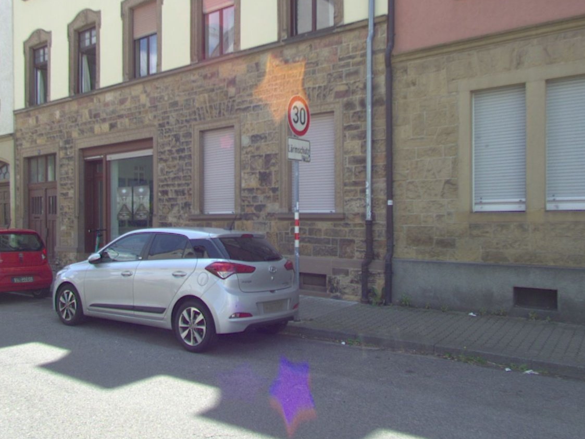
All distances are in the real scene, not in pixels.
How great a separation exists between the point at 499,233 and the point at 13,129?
46.1 ft

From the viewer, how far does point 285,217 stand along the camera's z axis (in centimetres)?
998

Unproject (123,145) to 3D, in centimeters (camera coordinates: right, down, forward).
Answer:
(-430, -183, 1276)

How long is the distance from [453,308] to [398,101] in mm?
3360

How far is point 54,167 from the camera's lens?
16.2 meters

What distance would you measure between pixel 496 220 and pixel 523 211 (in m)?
0.43

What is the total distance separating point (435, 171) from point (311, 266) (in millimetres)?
2692

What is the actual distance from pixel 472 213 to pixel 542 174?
1062 mm

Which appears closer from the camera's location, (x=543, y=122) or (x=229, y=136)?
(x=543, y=122)

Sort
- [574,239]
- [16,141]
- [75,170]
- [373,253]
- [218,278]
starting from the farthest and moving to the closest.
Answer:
[16,141] → [75,170] → [373,253] → [574,239] → [218,278]

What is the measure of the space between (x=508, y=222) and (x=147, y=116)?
8.12m

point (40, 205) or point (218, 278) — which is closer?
point (218, 278)

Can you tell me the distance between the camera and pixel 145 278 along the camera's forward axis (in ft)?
21.4

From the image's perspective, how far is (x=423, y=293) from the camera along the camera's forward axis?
341 inches

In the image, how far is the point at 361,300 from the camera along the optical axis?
30.4 feet

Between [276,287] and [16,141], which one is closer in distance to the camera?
[276,287]

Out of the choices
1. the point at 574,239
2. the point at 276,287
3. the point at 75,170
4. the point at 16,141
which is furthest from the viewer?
the point at 16,141

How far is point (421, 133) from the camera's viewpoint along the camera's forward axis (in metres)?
8.74

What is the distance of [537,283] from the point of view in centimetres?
786

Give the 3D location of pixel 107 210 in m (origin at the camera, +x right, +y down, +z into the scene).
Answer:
(-5.66, -0.27, 15.30)

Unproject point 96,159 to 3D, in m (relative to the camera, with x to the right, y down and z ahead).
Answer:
(-5.28, -1.58, 13.47)

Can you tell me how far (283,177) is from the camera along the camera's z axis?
10127 millimetres

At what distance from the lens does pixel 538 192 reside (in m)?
7.90
